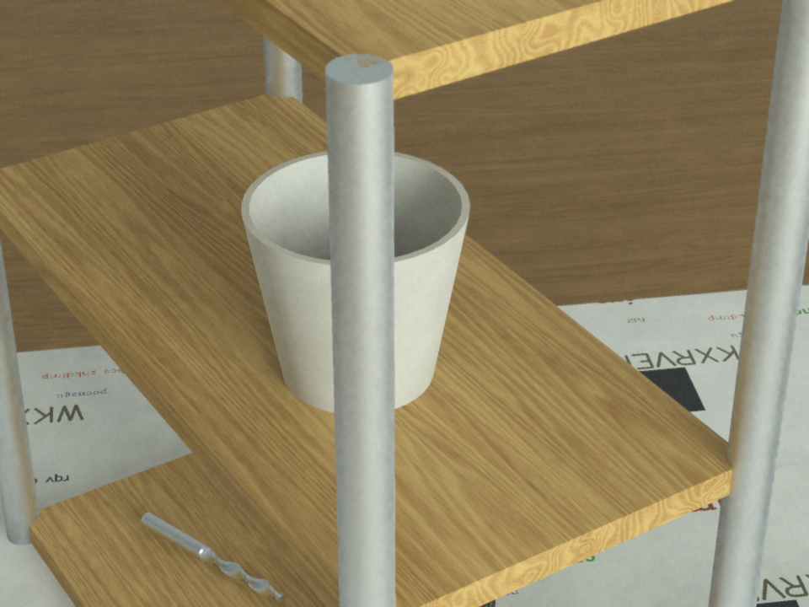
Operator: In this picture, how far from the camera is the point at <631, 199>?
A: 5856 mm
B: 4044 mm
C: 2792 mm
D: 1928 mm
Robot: C
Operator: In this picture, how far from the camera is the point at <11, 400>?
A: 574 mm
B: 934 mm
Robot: B
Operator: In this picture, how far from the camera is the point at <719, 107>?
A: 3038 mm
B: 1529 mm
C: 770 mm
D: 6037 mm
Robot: A
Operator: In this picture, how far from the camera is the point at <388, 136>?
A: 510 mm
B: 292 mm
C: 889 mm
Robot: A
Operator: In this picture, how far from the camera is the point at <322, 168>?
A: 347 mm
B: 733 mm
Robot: B
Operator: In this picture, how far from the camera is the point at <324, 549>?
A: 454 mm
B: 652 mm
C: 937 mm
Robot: B
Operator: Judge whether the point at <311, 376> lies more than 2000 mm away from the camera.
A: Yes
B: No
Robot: B
